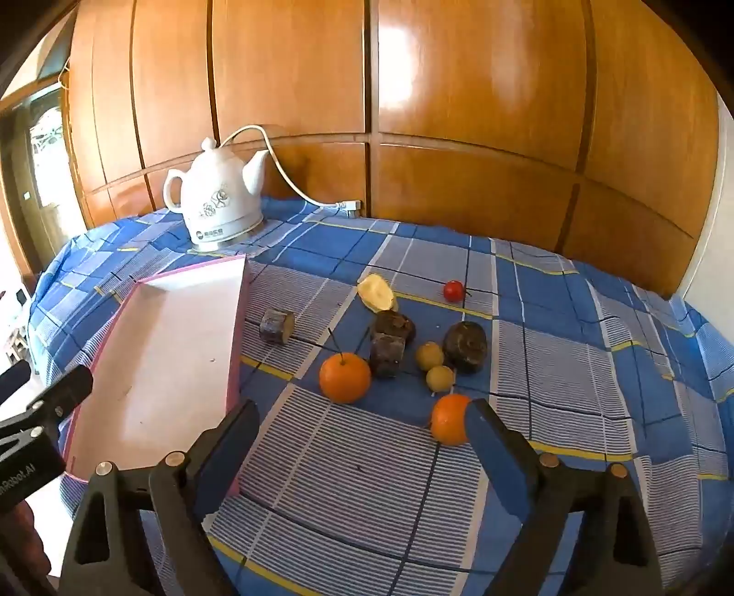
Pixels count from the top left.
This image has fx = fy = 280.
**Say which is more distant from the camera: pixel (x=401, y=500) or pixel (x=375, y=179).**
Pixel (x=375, y=179)

**Say which is more distant from the camera: pixel (x=355, y=340) or pixel (x=439, y=414).**
Pixel (x=355, y=340)

**Say which is more distant from the camera: pixel (x=492, y=435) or pixel (x=250, y=200).**
Pixel (x=250, y=200)

**What's the spatial distance between pixel (x=250, y=200) and pixel (x=375, y=179)?**
23.5 cm

